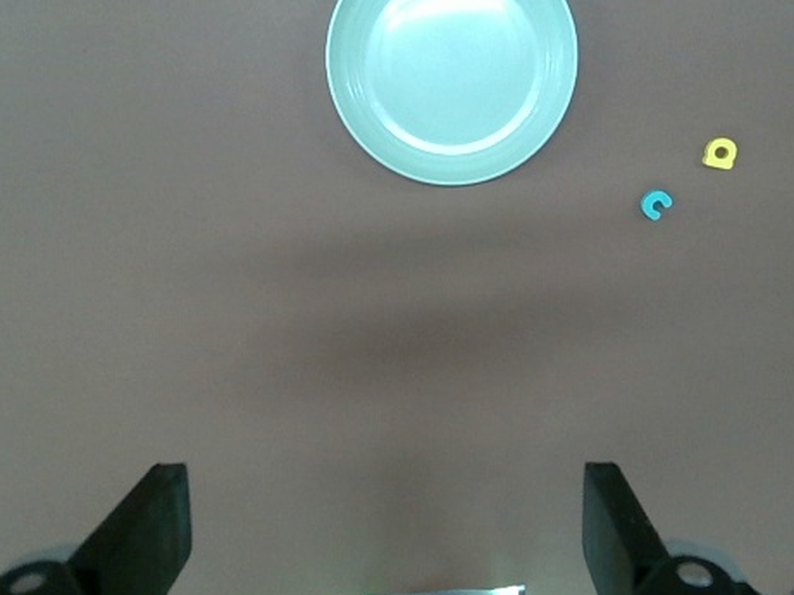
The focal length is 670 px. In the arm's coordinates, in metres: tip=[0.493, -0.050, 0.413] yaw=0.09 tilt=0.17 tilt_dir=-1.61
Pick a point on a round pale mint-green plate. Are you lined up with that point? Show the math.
Round pale mint-green plate: at (453, 43)
Going straight down, the gripper lands at: (428, 177)
Error right in the image: about 0.022 m
Error up in the image: about 0.105 m
Image right, in the arm's axes = (cos(yaw), sin(yaw)) = (cos(0.09), sin(0.09)) = (0.996, 0.090)
Image up, in the arm's axes = (-sin(yaw), cos(yaw)) = (-0.090, 0.996)
Move = error right * image right + error up * image up = 0.022 * (0.996, 0.090) + 0.105 * (-0.090, 0.996) = (0.012, 0.107) m
New position = tip + move = (0.493, -0.050) + (0.012, 0.107) = (0.505, 0.057) m
Distance to move = sqrt(0.012^2 + 0.107^2) = 0.108 m
Lined up (within 0.02 m)? 0.108 >= 0.02, so no
